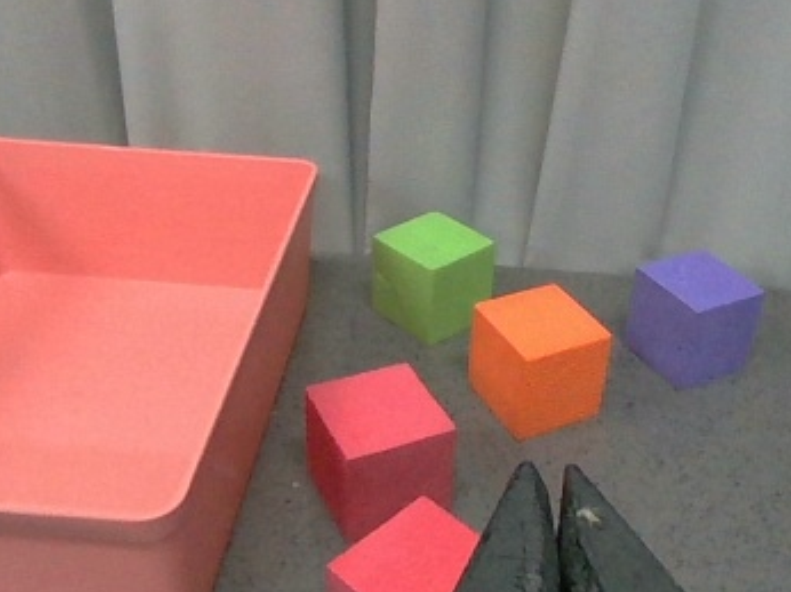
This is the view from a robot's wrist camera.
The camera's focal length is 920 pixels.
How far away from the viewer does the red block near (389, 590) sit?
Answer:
36.9 cm
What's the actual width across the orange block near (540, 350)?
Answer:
9.2 cm
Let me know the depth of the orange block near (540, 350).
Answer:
51.5 cm
